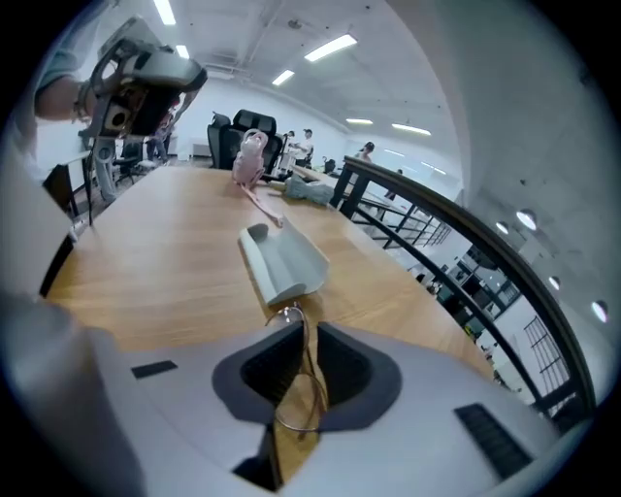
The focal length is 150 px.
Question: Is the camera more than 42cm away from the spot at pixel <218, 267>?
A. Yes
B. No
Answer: B. No

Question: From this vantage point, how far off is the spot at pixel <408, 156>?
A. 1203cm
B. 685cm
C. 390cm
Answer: C. 390cm

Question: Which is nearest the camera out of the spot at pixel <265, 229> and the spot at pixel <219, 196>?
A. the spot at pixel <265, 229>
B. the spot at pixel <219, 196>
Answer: A. the spot at pixel <265, 229>

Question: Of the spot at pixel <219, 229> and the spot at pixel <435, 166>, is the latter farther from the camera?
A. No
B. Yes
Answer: B. Yes

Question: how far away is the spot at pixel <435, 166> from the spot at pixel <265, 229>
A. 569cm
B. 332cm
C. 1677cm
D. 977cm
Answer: A. 569cm

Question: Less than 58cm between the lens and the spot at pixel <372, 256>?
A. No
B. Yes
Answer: B. Yes

